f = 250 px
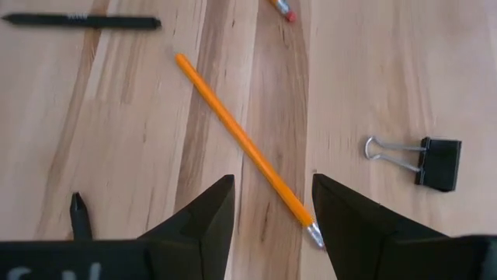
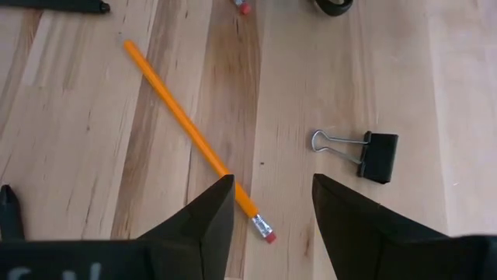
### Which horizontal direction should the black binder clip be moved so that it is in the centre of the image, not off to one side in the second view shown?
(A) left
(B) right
(A)

